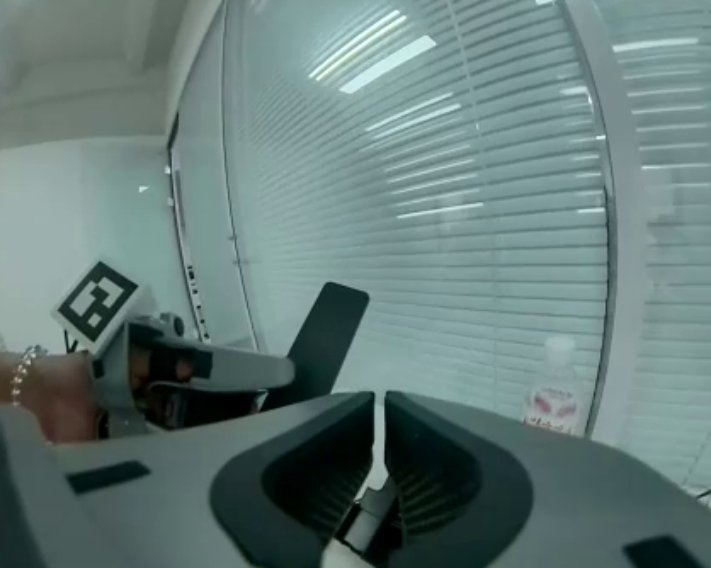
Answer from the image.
The picture puts the spot at 565,305 at a depth of 26.6cm.
The spot at 187,80 sits 128.6cm from the camera.
Along the depth axis, the spot at 317,198 lies beyond the spot at 529,371 by 24.6cm.
The camera sees the spot at 618,153 at a depth of 15.7cm.
The spot at 286,289 has a depth from the camera of 75.5cm.
Seen from the camera, the spot at 259,165 lies at a depth of 71.9cm.
The spot at 529,371 and the spot at 187,80 sit about 223.1cm from each other.
